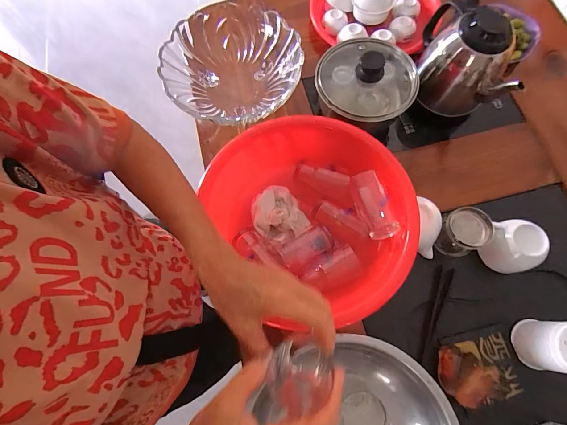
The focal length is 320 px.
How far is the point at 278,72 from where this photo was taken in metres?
0.570

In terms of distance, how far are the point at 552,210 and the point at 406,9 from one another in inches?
18.84

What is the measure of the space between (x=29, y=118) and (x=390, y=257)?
0.422 meters

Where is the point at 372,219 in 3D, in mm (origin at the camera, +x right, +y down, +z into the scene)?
(131, 10, 468)

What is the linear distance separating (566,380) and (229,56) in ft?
2.506

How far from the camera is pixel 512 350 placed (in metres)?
0.471

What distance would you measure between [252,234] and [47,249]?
0.933 ft

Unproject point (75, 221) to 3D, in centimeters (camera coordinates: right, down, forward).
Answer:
(-17.8, 0.8, 26.8)

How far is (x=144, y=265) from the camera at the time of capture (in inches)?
13.85

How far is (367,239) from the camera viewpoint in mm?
476

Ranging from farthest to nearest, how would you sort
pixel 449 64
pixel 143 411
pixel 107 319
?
pixel 449 64 > pixel 143 411 > pixel 107 319

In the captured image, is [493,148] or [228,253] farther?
[493,148]

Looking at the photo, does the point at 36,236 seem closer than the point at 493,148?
Yes

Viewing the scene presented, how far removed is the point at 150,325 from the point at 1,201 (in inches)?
7.67

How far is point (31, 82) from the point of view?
25.0 centimetres

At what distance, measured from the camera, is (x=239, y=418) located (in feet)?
0.791

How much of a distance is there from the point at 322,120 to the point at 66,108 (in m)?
0.330

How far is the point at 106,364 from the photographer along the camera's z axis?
260 millimetres

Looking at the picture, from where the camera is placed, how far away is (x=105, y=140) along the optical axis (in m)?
0.306

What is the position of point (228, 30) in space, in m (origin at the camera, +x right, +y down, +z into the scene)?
(-0.104, -0.343, 0.600)

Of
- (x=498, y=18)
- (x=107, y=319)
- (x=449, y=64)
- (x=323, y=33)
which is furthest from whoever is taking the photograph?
(x=323, y=33)

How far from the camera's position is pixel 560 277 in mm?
498

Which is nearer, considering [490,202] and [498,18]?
[498,18]
